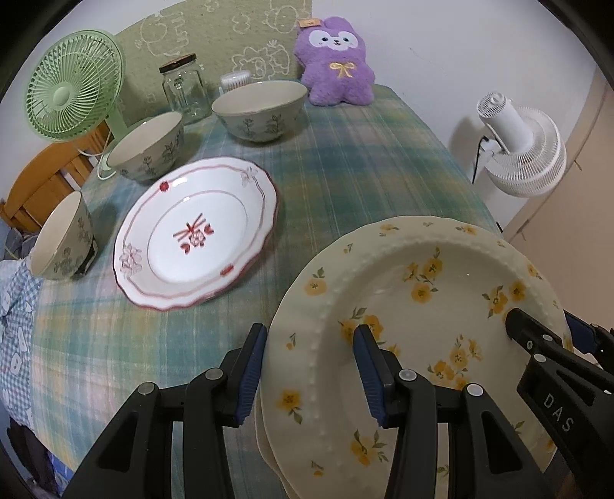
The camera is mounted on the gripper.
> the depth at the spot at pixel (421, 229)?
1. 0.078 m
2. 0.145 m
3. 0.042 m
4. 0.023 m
2.
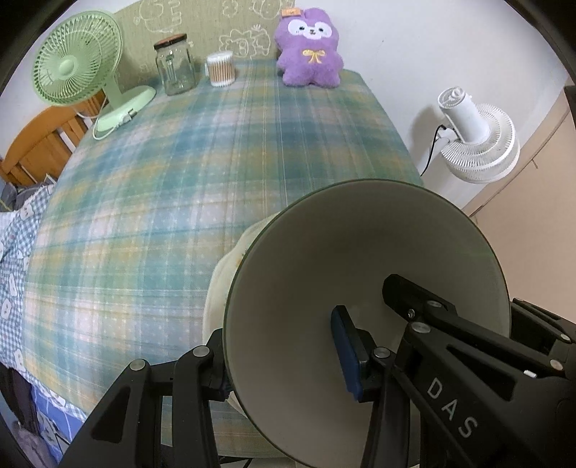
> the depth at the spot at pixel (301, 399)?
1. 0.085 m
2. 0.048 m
1.
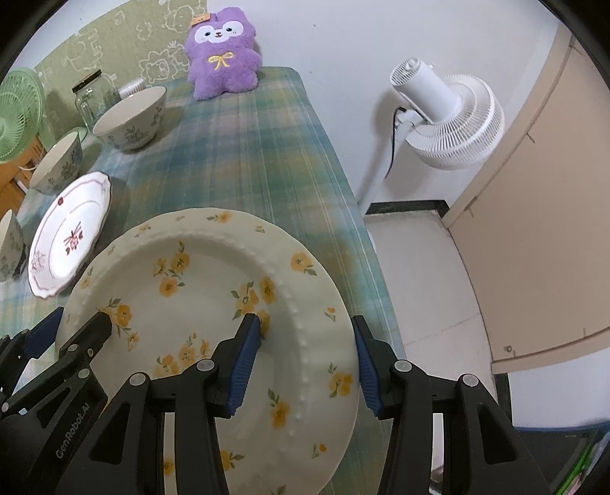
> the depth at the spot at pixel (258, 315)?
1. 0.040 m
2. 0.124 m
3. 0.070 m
2.
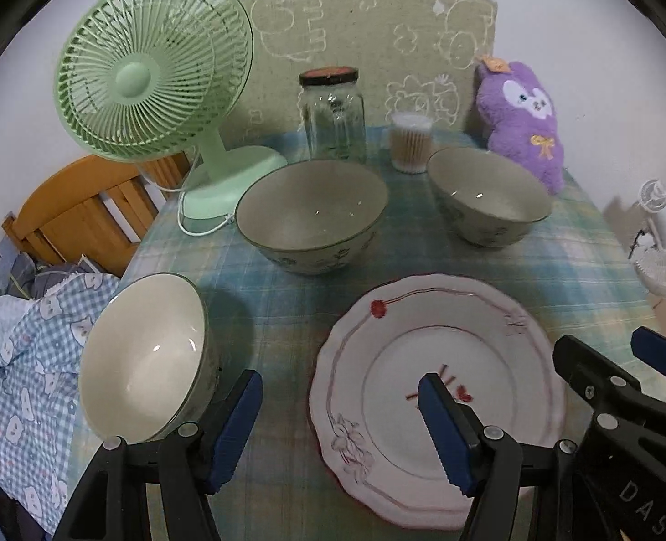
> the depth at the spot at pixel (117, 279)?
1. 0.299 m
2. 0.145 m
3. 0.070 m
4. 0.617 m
4.
